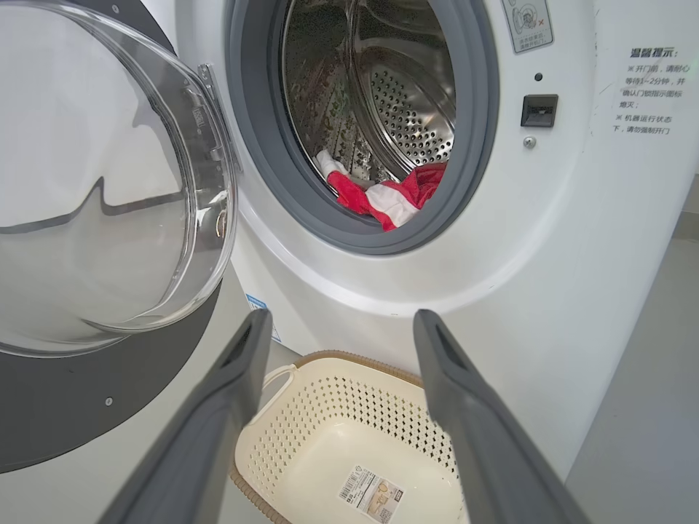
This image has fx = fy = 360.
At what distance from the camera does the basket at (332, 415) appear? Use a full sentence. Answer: The camera is separated from the basket at (332, 415) by 576mm.
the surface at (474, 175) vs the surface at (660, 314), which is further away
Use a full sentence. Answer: Of the surface at (474, 175) and the surface at (660, 314), the camera is farther from the surface at (660, 314).
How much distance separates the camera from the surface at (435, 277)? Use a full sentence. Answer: The distance between the camera and the surface at (435, 277) comes out to 401mm.
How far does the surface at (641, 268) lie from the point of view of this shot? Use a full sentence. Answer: Looking through the camera, the surface at (641, 268) is about 255mm away.
